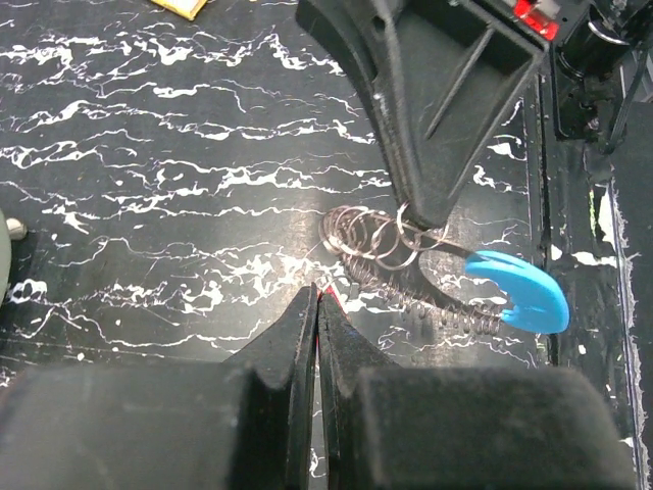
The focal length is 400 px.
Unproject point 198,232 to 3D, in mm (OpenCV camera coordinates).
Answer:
(-128, -17, 424)

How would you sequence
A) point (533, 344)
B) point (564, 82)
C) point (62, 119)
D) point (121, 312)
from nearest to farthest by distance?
point (533, 344), point (121, 312), point (564, 82), point (62, 119)

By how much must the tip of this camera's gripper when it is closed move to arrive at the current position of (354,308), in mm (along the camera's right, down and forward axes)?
(37, 41, 244)

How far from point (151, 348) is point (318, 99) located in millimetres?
323

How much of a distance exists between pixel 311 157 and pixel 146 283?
21.9 centimetres

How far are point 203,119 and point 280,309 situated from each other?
0.778 feet

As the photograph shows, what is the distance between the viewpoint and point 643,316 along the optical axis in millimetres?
373

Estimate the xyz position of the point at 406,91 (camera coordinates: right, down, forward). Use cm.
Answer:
(3.5, -6.3, 16.1)

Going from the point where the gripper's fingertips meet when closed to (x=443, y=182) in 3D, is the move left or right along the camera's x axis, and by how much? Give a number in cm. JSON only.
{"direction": "right", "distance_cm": 5.2}

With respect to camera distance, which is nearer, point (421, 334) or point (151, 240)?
point (421, 334)

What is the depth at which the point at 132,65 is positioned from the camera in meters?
0.486

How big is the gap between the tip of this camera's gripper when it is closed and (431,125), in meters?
0.084

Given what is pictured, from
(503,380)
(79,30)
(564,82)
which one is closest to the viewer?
(503,380)

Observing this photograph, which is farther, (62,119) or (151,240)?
(62,119)

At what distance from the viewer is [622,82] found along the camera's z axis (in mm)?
427

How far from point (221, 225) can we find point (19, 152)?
0.873 feet

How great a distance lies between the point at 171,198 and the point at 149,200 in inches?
1.00

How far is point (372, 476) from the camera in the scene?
31mm

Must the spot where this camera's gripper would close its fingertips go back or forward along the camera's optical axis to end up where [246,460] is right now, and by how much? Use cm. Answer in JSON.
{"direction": "back", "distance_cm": 10.8}

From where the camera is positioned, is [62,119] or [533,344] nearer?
[533,344]

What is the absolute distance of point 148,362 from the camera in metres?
0.393

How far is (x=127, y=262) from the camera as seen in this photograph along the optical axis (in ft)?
1.380

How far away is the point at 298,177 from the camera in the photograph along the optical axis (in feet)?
1.423

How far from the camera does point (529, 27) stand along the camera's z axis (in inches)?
6.05

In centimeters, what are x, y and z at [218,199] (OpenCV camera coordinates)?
(-10.8, -5.2, 43.3)

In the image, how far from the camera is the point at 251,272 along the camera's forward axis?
410 mm

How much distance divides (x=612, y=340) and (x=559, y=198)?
0.480ft
